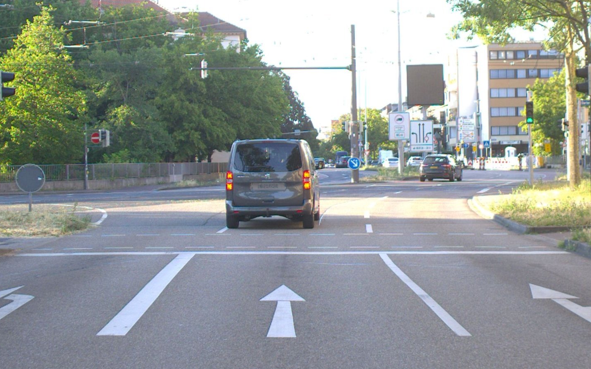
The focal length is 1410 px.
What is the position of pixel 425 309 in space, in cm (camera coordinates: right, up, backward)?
(133, -127, -1444)

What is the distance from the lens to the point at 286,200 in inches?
1132

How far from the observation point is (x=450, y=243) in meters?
25.4

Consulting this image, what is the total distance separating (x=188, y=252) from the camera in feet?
73.8

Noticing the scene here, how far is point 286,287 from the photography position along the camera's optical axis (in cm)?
1683

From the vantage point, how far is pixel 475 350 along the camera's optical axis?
1139cm

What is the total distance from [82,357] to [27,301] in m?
4.35

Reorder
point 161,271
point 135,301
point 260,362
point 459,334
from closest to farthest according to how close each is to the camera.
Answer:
point 260,362, point 459,334, point 135,301, point 161,271

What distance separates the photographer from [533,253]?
22.7m

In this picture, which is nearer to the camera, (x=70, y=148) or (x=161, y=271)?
(x=161, y=271)

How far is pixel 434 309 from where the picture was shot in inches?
570

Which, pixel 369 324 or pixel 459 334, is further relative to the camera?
pixel 369 324

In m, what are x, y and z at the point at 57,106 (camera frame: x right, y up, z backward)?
(-12.37, 4.00, -73.45)

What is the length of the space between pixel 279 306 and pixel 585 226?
1450cm

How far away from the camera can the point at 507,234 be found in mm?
28035

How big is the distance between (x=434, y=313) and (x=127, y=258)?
27.5ft

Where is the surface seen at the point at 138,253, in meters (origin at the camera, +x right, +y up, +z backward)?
(-2.48, -1.09, -22.36)

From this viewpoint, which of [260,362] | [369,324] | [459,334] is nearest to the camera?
[260,362]

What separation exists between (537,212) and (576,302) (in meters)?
17.7

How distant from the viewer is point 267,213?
2875 centimetres

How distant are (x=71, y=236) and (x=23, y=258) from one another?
19.5 feet

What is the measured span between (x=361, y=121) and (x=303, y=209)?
43.2 meters

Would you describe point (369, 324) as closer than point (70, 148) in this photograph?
Yes
